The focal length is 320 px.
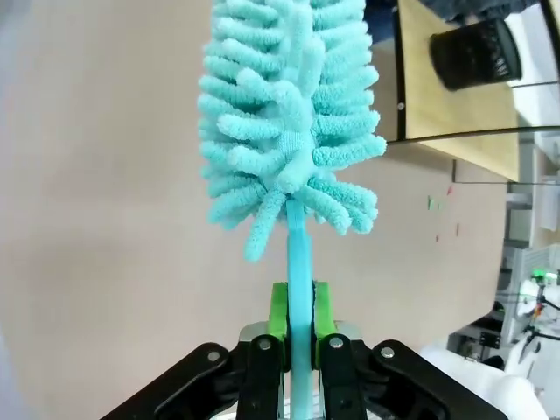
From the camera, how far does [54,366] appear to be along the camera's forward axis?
11.10 inches

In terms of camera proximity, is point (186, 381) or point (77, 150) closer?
point (186, 381)

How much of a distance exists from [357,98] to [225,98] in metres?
0.055

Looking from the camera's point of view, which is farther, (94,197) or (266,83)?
(94,197)

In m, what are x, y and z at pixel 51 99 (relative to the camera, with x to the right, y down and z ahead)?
(-0.252, -0.127, 0.269)

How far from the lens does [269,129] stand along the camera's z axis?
114mm

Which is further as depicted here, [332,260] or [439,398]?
[332,260]

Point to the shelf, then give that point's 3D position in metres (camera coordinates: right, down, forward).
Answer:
(446, 113), at (0.211, -0.128, 0.350)

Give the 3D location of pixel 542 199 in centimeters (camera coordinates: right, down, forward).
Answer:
(159.2, -8.9, 145.2)

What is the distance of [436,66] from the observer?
12.95 inches

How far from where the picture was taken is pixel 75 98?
0.932 feet

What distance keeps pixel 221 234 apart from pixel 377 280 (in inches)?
11.76

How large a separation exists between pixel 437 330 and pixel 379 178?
429 mm

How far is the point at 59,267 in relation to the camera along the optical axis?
289 mm

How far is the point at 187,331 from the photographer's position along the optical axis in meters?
0.370

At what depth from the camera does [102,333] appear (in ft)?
1.034

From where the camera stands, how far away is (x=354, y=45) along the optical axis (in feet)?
0.394

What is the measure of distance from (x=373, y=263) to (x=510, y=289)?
1626 millimetres

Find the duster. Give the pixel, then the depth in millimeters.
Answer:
(290, 113), 110 millimeters
